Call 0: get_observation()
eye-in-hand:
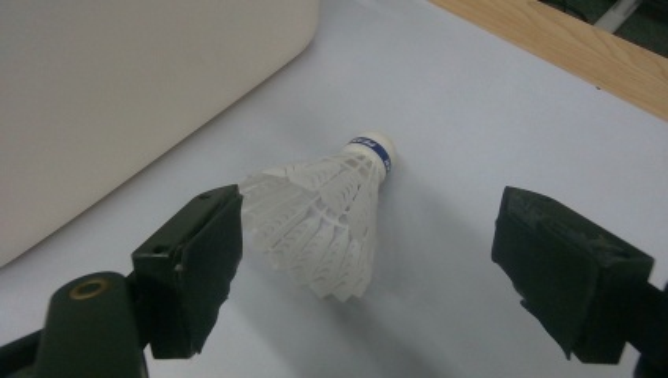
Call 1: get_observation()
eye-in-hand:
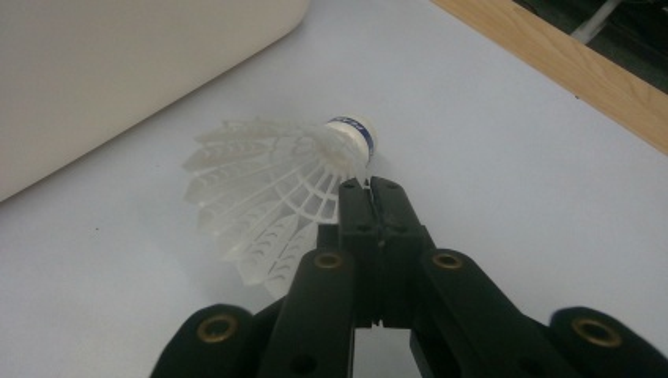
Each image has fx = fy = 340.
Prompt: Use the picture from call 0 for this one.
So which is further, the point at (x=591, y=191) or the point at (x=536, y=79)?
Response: The point at (x=536, y=79).

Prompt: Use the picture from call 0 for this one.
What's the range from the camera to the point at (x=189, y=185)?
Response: 179 mm.

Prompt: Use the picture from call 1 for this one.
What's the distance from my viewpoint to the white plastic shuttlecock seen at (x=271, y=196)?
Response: 138 mm.

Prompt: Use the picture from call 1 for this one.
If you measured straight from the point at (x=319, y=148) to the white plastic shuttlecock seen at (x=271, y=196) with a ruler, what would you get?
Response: 31 mm.

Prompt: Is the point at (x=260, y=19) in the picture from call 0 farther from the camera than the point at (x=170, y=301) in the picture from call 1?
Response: Yes.

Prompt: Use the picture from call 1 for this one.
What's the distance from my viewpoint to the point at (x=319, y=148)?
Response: 152 mm.

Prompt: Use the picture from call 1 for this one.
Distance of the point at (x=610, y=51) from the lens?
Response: 1313 mm.

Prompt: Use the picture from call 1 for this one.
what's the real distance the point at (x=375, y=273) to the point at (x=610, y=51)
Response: 1717 mm.

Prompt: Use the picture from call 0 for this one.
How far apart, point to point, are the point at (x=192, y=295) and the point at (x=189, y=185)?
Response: 124 mm.

